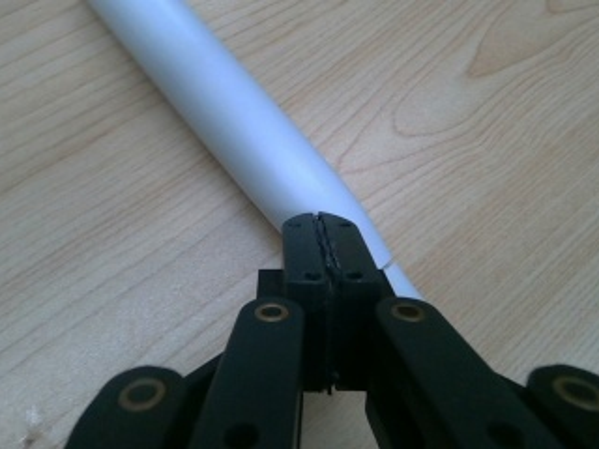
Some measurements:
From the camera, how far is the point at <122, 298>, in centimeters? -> approx. 11.5 centimeters
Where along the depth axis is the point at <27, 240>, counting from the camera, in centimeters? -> approx. 11.5 centimeters
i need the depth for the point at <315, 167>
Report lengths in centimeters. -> approx. 10.2 centimeters
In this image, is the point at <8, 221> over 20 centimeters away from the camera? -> nope
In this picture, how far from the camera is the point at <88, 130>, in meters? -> approx. 0.130 meters
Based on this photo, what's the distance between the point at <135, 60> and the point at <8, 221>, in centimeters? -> approx. 7.0 centimeters
